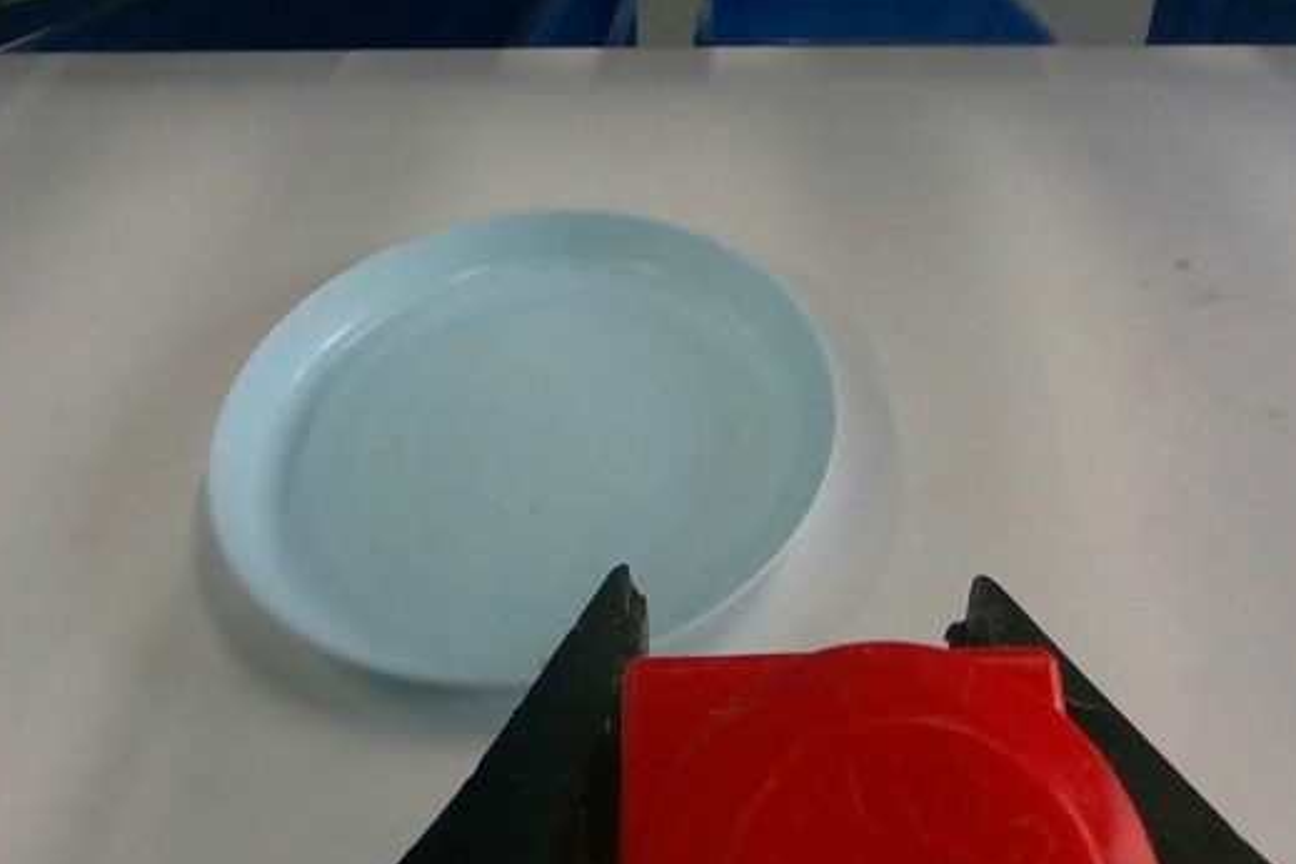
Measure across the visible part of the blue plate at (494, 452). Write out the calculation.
True span: about 18.2 cm
Endpoints: (220, 536), (824, 352)
Span in the image = sqrt((824 - 220)^2 + (536 - 352)^2) = 631 px
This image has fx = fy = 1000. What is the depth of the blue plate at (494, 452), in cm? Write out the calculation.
Distance from the camera = focal length * true span / span in the image = 1000 * 18.2 / 631 = 28.8 cm
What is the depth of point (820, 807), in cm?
6.3
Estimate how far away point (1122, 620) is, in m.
0.27
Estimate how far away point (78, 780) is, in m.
0.24
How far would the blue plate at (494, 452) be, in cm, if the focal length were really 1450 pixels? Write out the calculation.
Distance from the camera = focal length * true span / span in the image = 1450 * 18.2 / 631 = 41.8 cm
